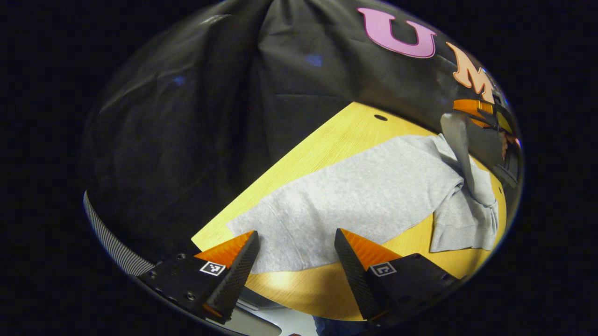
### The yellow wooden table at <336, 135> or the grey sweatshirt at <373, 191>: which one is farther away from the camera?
The yellow wooden table.

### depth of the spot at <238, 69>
36.9 centimeters.

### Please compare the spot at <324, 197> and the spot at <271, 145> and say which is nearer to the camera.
The spot at <324, 197>.

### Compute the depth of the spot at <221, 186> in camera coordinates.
53.6 centimeters.

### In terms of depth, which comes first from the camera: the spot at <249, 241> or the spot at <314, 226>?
The spot at <249, 241>.

